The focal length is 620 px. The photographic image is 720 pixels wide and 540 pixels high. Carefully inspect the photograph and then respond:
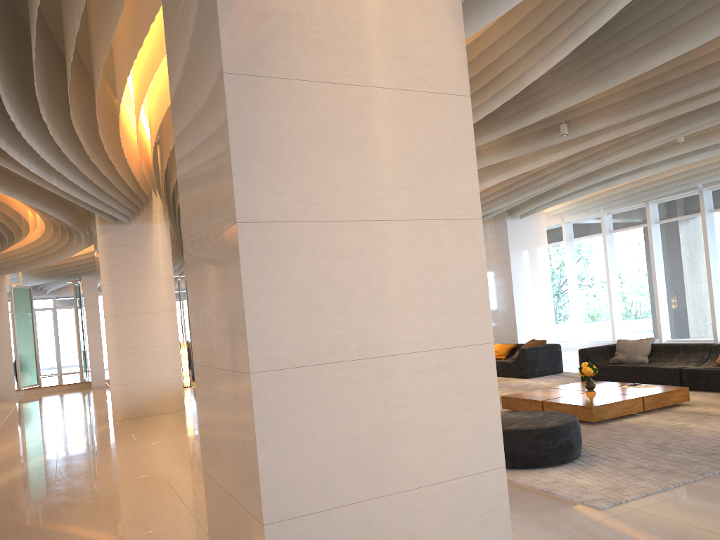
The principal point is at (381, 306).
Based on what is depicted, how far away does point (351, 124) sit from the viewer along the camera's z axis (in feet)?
9.31

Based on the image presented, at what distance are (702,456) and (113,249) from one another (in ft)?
32.5

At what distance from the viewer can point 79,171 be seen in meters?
8.61

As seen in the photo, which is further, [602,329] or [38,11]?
[602,329]

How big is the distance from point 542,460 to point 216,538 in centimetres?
290

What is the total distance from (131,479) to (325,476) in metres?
4.50

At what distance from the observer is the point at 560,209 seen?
661 inches

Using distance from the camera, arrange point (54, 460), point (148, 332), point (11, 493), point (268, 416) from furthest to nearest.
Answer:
1. point (148, 332)
2. point (54, 460)
3. point (11, 493)
4. point (268, 416)

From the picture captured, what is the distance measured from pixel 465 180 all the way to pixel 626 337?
45.5 feet

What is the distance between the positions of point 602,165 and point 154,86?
269 inches

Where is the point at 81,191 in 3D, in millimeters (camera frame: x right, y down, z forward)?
(-4374, -1670, 9100)

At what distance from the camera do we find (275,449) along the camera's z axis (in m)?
2.60

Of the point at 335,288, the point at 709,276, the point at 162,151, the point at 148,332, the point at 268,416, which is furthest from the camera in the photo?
the point at 709,276

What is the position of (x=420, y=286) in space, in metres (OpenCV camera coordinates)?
(0.19, -0.09, 2.96)

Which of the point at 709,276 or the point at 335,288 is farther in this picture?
the point at 709,276

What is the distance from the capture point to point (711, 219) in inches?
526

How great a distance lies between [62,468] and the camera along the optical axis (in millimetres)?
7275

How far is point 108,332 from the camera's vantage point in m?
11.1

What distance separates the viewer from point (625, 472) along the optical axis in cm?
495

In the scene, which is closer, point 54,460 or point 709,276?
point 54,460

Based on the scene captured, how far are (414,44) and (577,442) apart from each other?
3.77 metres

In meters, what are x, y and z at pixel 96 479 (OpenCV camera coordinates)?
(-2.98, 1.82, 6.52)

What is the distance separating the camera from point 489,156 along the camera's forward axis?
8.97 meters
